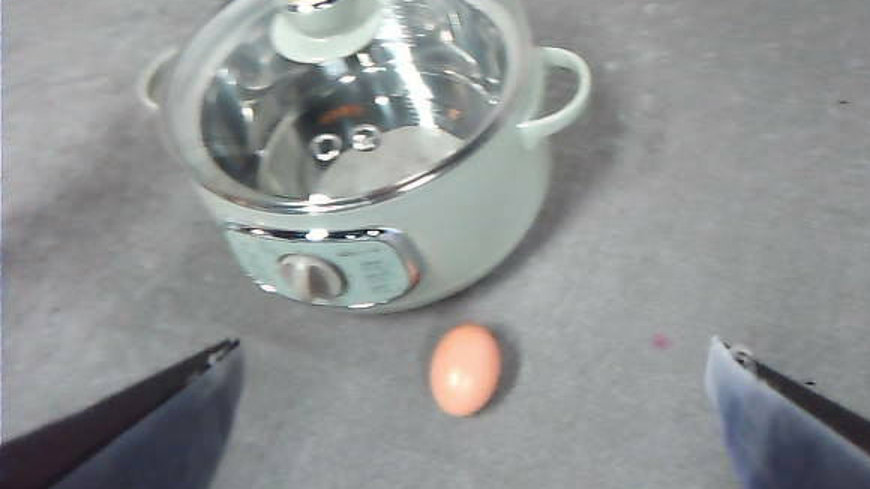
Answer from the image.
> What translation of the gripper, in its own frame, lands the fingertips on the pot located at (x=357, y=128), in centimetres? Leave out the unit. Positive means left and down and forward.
10.5, 4.7, 41.0
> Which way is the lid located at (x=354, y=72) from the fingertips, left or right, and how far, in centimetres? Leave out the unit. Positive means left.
10.1
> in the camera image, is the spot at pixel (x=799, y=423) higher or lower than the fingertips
Lower.
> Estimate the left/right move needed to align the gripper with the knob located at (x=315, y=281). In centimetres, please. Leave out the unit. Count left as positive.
10.3
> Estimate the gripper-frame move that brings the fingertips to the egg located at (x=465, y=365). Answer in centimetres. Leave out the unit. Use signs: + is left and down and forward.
1.5, 15.3, 23.5
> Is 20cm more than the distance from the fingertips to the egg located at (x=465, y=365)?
No.
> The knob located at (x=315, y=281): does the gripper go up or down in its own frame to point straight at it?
down
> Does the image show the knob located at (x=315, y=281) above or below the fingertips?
Above.
